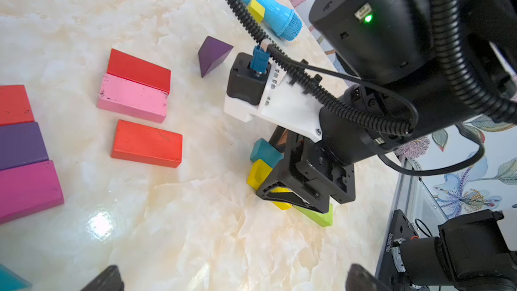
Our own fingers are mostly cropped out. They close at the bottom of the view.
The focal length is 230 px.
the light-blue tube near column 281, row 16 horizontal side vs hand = right
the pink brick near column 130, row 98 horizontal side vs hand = left
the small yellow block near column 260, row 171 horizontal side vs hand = right
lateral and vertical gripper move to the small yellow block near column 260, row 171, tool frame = right 1.2 in, down 2.2 in
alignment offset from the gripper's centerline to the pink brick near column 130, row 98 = left 3.9 in, up 1.1 in
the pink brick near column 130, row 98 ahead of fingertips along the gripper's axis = 6.0 in
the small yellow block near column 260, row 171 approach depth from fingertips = 6.6 in
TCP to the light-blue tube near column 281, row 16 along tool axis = 16.4 in
